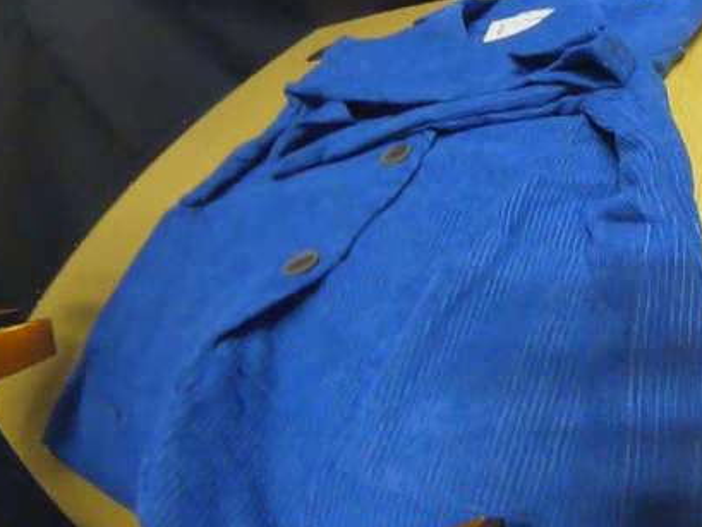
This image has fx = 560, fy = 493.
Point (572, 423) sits 16.9 cm from the camera.
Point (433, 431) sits 19.9 cm from the camera.
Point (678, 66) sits 33.0 cm from the camera.
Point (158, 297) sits 37.6 cm from the camera.
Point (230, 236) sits 38.6 cm from the camera.
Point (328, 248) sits 31.3 cm from the camera.
